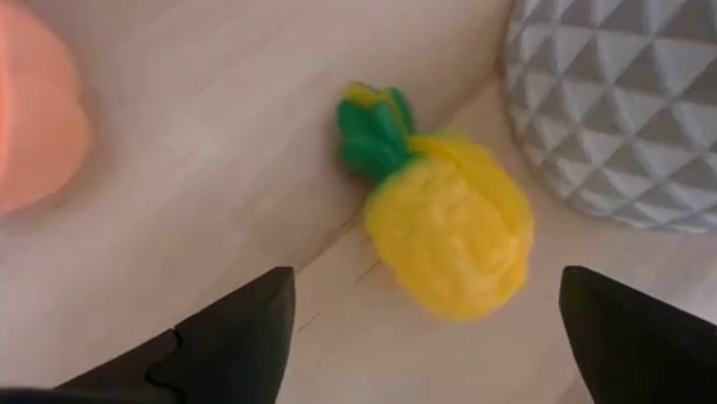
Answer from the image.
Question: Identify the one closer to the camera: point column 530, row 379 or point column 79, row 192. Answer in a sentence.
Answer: The closer one is point column 79, row 192.

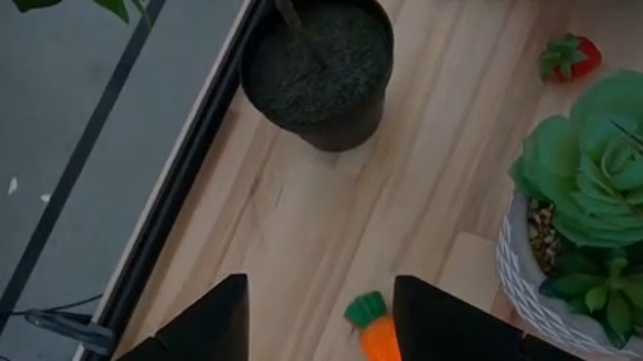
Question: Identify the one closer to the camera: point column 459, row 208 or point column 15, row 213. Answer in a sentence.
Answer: The closer one is point column 459, row 208.

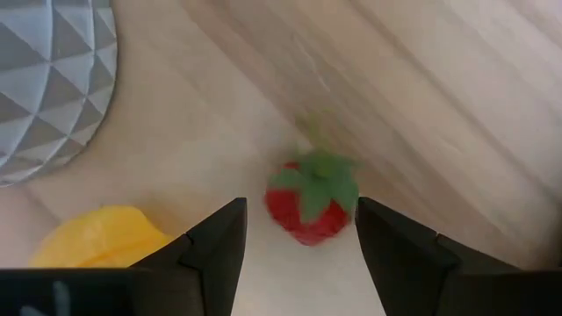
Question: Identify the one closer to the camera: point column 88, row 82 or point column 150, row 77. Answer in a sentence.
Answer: The closer one is point column 88, row 82.

